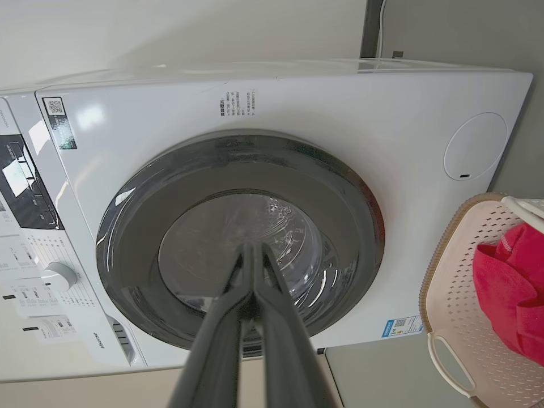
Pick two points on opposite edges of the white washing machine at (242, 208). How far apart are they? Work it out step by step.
Actual size ≈ 79.3 cm
Edges: (21, 226), (485, 190)
Apparent size = √((485 - 21)² + (226 - 190)²) = 465 px
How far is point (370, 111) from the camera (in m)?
0.381
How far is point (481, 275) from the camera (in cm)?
43.2
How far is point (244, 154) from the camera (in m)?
0.358
